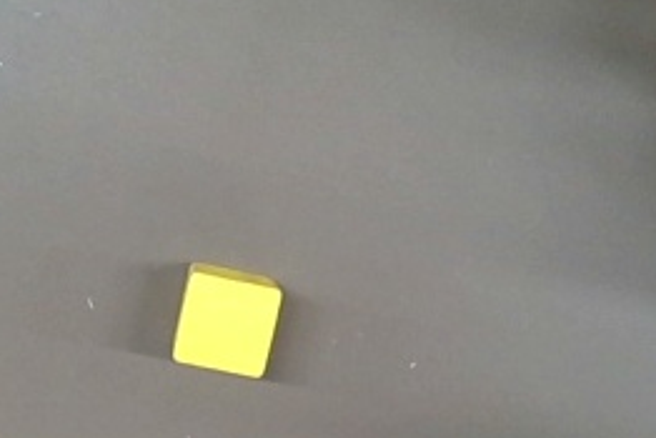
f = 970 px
The yellow block — how wide is it in reality (centimeters)?

5.1 cm

